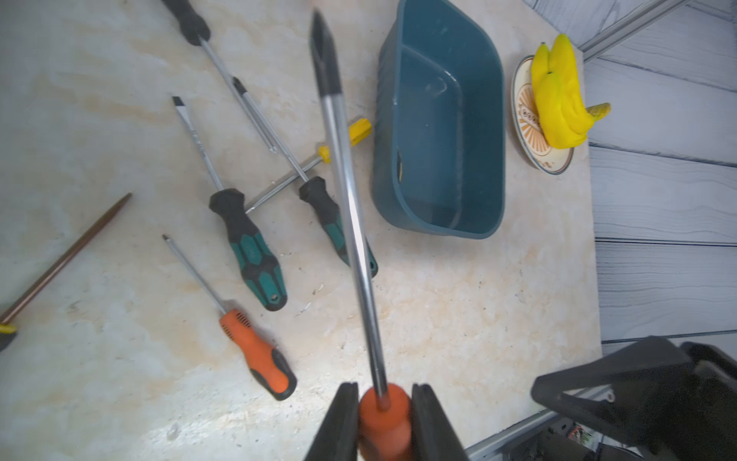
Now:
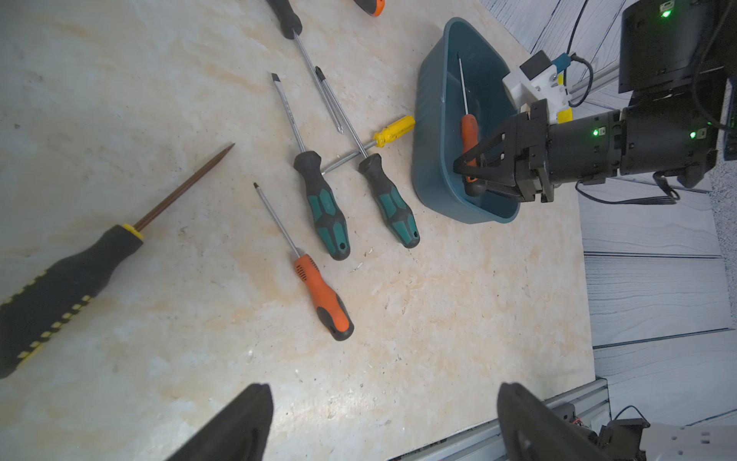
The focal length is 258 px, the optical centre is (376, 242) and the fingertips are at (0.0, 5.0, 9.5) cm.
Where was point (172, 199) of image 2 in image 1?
[51, 274]
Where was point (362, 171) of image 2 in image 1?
[302, 197]
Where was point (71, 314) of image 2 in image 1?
out of view
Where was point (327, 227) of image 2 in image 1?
[252, 279]
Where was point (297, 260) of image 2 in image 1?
[222, 318]
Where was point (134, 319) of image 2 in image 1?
[22, 417]
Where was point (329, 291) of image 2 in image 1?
[264, 348]
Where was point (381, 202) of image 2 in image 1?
[328, 232]
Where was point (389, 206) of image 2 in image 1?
[336, 237]
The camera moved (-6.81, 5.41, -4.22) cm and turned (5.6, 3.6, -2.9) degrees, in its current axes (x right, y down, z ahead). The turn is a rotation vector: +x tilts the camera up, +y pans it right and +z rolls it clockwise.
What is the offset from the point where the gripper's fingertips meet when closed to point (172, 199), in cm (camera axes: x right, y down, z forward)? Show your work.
Same point in image 1: (51, 274)
Lens distortion: small
With the camera's turn undone = (51, 274) rotated by (-5.6, -3.6, 2.9) degrees = (-2, 285)
Parallax in x = -2 − 172 = -174 px
Pixels from centre = -2 − 376 = -378 px
Depth = (focal length × move right − pixels from centre × move ahead) / parallax = (258 × (-6.81) − (-378) × (-4.22)) / (-174) = (-1756.98 − 1595.16) / (-174) = -3352.14 / (-174) = 19.3 cm
Right of the camera = (x − centre x) × depth / focal length = (172 − 376) × 19.3 / 258 = -15.3 cm
Down from the camera = (y − centre y) × depth / focal length = (199 − 242) × 19.3 / 258 = -3.2 cm
From the fingertips = (right, down, depth) − fingertips = (-15.3, -3.2, 19.3) − (0.0, 5.0, 9.5) = (-15.3, -8.2, 9.8) cm
Between the fingers? no
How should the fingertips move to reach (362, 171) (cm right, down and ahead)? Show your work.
Same point in image 1: (302, 197)
Lens distortion: small
With the camera's turn undone = (302, 197) rotated by (-5.6, -3.6, 2.9) degrees = (287, 218)
Parallax in x = 287 − 362 = -75 px
Pixels from centre = 287 − 376 = -89 px
Depth = (focal length × move right − pixels from centre × move ahead) / parallax = (258 × (-6.81) − (-89) × (-4.22)) / (-75) = (-1756.98 − 375.58) / (-75) = -2132.56 / (-75) = 28.4 cm
Right of the camera ≈ -1.6 cm
Down from the camera ≈ -7.4 cm
From the fingertips = (right, down, depth) − fingertips = (-1.6, -7.4, 28.4) − (0.0, 5.0, 9.5) = (-1.6, -12.4, 18.9) cm
Between the fingers? no
